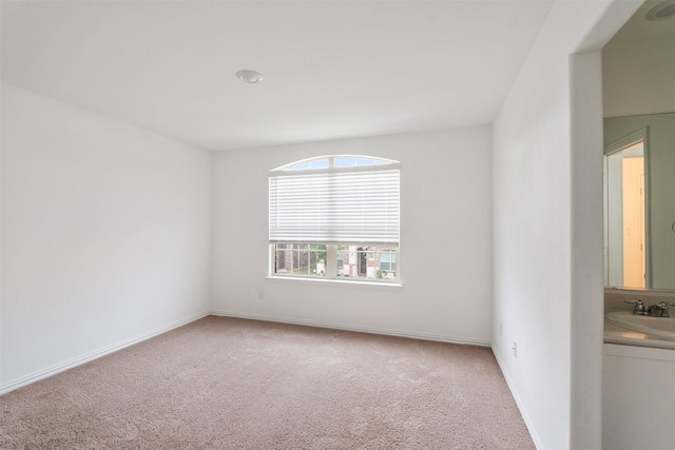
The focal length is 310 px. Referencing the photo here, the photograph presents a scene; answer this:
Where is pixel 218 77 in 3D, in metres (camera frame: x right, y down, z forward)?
(-0.91, -1.14, 2.35)

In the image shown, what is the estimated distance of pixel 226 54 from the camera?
6.64 feet

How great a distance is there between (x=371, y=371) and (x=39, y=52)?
11.4 feet

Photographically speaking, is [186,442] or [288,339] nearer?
[186,442]

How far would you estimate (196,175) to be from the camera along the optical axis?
4.37 meters

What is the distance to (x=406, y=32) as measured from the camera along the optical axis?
1798mm

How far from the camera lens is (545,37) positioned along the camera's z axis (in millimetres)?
1696

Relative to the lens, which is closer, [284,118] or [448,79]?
[448,79]

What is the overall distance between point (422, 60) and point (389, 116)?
3.46 ft

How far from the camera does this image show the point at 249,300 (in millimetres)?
4418

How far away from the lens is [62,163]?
283cm

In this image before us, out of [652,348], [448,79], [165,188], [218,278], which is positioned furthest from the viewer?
[218,278]

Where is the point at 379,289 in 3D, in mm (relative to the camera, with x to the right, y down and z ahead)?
(519, 801, 3799)

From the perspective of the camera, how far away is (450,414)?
2.19 metres

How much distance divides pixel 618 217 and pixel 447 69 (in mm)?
1497

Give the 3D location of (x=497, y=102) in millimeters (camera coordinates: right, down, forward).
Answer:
(1475, -1130, 2816)

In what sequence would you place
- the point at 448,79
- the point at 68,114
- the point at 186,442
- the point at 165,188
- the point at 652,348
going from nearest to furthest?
the point at 652,348, the point at 186,442, the point at 448,79, the point at 68,114, the point at 165,188

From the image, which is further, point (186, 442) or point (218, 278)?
point (218, 278)

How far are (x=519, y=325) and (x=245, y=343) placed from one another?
2781 mm

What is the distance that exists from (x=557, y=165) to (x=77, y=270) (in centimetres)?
395

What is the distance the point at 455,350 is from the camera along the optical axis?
3297 mm

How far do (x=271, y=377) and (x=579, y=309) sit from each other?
7.75 feet

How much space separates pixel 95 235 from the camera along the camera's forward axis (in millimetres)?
3105
